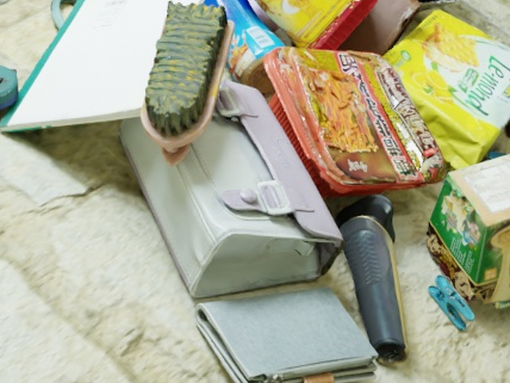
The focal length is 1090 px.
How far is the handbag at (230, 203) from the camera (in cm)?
98.9
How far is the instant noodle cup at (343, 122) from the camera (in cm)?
109.3
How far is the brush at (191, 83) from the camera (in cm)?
93.7
